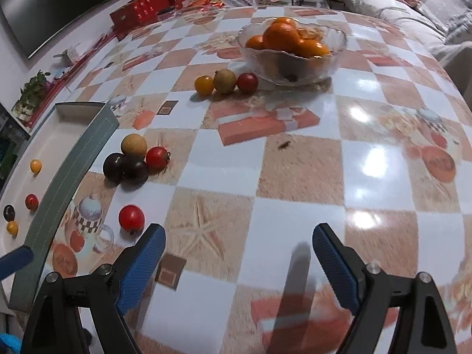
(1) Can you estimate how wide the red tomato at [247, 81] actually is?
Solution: 0.023 m
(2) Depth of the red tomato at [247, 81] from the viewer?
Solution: 0.202 m
